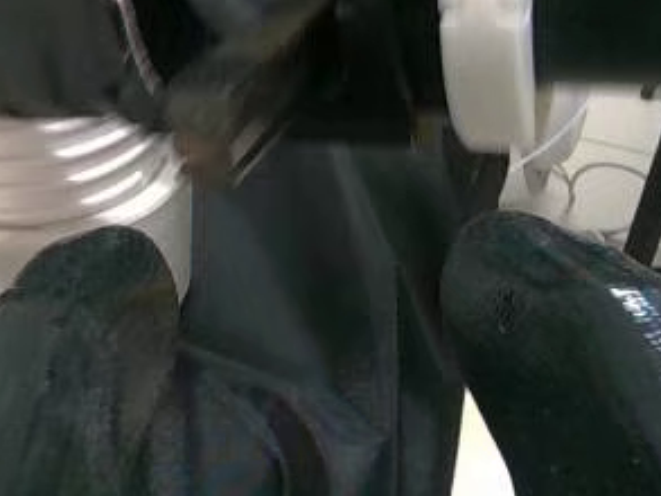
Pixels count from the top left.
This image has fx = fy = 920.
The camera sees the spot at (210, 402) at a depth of eighteen centimetres.
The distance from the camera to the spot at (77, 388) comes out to seven centimetres.
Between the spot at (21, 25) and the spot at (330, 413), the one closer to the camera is the spot at (21, 25).
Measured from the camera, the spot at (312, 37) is eleven centimetres away.
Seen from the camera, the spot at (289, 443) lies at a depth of seventeen centimetres.
